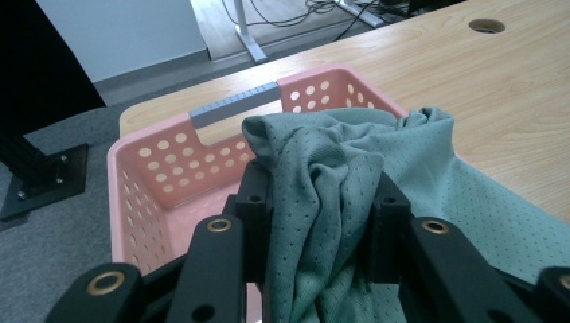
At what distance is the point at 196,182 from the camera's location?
10.74 inches

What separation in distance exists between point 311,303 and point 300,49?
71.15 inches

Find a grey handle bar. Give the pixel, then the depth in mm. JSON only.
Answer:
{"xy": [235, 112], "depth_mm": 247}

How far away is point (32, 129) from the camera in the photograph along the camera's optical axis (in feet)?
3.40

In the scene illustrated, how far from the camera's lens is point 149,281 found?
64mm

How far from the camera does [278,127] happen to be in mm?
94

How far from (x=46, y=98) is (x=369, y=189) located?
1285 millimetres

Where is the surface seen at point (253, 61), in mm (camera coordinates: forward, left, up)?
(1678, 183, 578)

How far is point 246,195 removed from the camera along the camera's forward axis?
0.08 m

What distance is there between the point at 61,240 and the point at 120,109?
745 millimetres

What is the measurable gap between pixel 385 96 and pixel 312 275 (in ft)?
0.60

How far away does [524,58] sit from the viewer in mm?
378

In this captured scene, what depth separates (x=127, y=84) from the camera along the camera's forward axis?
163.6 centimetres

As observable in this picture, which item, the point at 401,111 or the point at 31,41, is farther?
the point at 31,41

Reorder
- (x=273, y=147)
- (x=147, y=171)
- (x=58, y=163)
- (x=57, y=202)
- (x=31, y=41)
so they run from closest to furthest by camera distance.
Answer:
(x=273, y=147) < (x=147, y=171) < (x=31, y=41) < (x=57, y=202) < (x=58, y=163)

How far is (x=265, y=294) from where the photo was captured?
80 mm

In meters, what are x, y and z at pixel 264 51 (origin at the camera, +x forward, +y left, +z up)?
(1.752, 0.126, 0.661)

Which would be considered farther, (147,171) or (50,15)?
(50,15)
